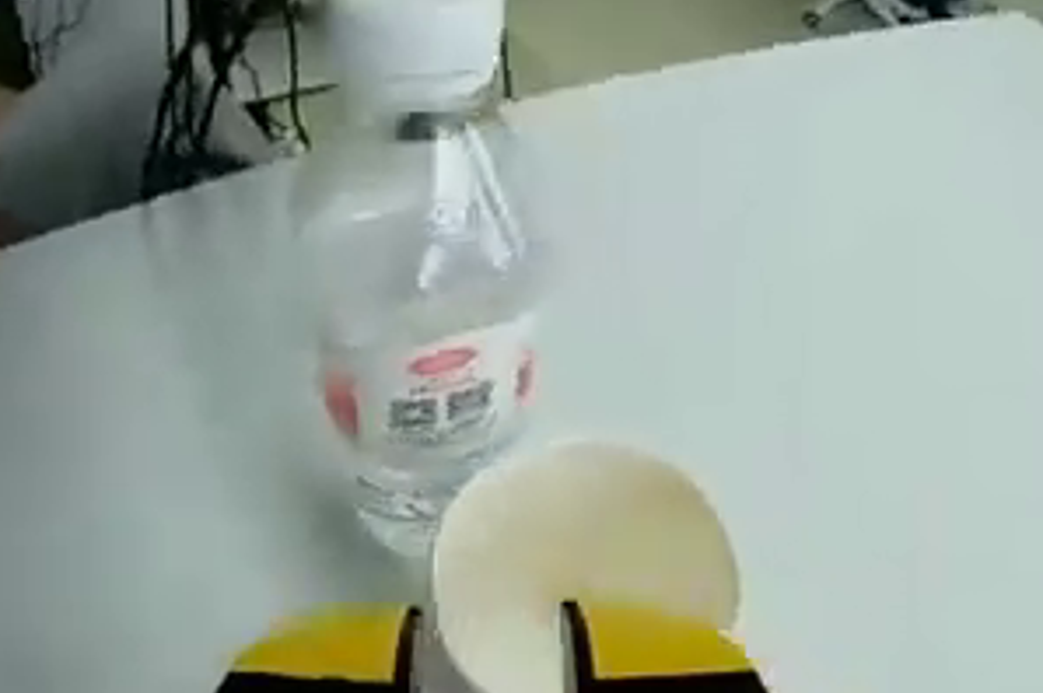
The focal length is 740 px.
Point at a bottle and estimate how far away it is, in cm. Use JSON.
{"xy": [418, 250], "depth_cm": 14.1}
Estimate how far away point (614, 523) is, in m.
0.156
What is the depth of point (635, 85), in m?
0.450
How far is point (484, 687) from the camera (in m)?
0.124
